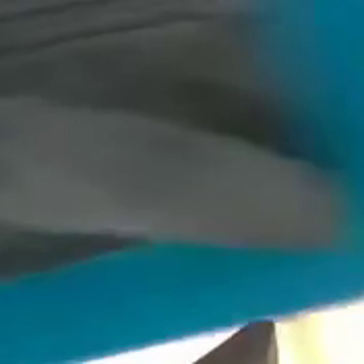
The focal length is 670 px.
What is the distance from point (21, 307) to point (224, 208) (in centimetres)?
6.9

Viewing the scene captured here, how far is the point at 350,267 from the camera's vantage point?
19.8 cm

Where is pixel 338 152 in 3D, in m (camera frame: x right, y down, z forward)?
(0.056, -0.011, 0.235)

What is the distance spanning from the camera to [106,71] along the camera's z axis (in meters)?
0.23

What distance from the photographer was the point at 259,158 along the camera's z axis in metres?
0.23

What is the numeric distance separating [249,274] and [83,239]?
0.06 meters

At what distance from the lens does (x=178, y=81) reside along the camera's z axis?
0.770ft

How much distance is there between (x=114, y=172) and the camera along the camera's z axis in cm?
23.9

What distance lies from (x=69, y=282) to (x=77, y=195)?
0.03 metres

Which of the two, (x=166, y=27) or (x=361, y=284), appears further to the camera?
(x=166, y=27)

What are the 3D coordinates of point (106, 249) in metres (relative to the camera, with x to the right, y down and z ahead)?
(-0.024, 0.023, 0.236)

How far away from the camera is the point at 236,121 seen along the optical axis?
238 mm

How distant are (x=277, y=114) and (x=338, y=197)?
0.125ft

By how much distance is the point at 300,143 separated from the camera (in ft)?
0.78

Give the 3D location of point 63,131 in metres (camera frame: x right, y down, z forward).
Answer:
(-0.037, -0.016, 0.240)

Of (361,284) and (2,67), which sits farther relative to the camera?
(2,67)

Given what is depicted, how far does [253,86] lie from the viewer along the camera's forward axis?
0.23 metres

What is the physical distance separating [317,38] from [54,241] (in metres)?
0.11

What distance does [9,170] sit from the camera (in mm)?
243

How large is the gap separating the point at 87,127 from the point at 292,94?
0.07 m
